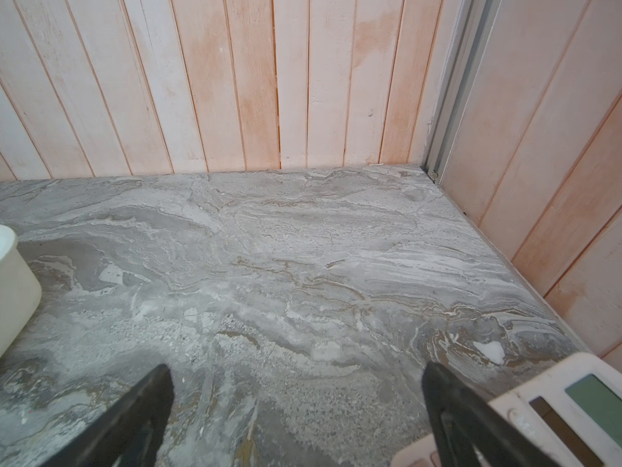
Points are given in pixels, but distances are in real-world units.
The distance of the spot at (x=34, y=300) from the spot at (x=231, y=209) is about 212 millimeters.
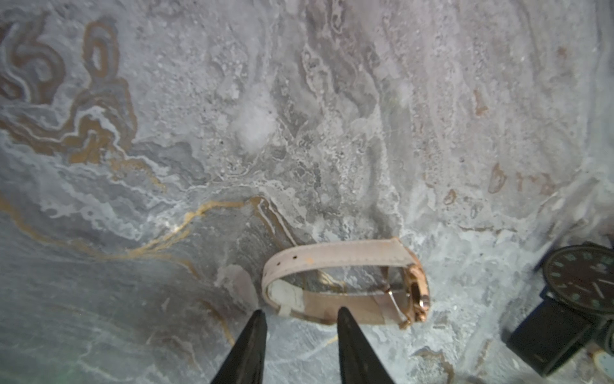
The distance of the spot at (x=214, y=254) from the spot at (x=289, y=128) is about 60 millimeters.
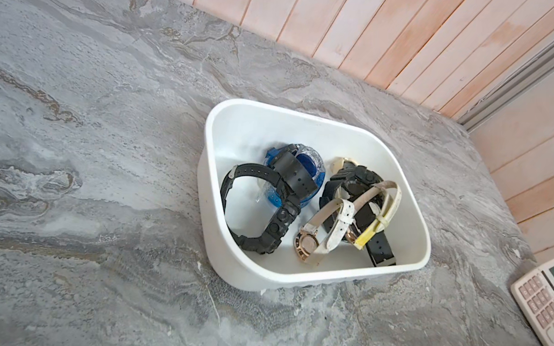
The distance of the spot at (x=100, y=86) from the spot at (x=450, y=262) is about 481 millimeters.
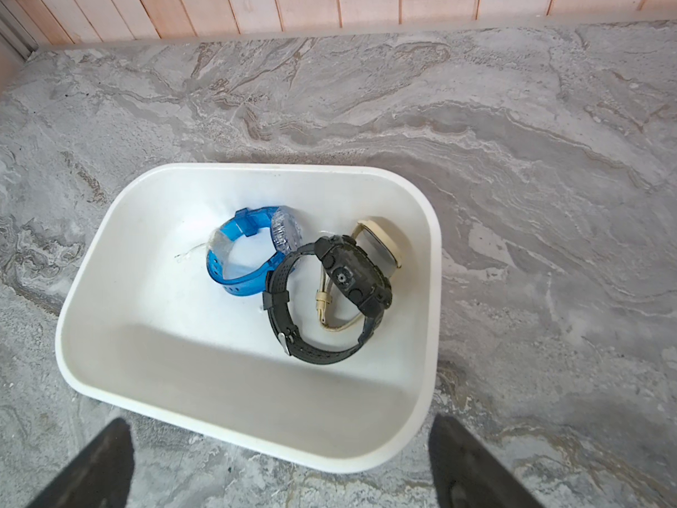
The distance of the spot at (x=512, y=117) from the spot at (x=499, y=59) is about 65 millimeters.
